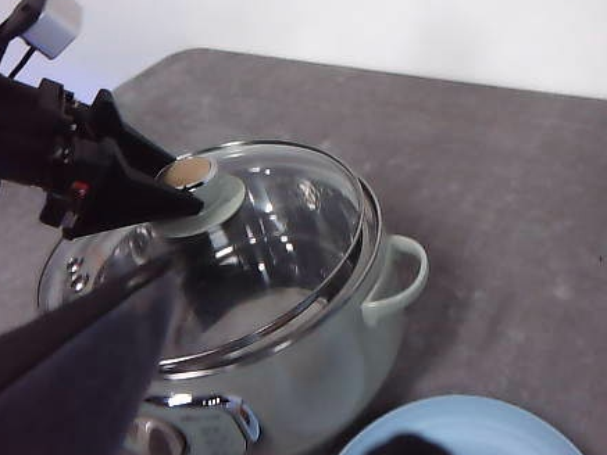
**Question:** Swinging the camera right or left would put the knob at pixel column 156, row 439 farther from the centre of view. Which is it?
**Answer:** right

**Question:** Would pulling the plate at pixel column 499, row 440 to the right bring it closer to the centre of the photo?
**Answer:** no

